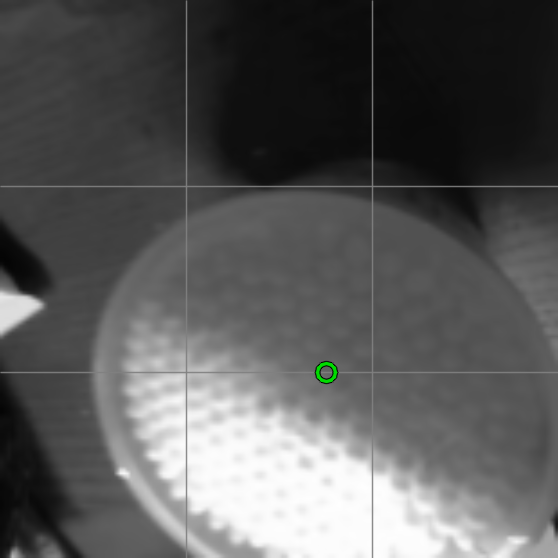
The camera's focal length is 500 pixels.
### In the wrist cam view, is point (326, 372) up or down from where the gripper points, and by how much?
In end-effector coordinates, the vertical delta from the gripper's pointing axis to point (326, 372) is 1.0 in up.

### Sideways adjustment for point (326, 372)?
In the left-right direction, point (326, 372) is displaced from the claw by 0.3 in right.

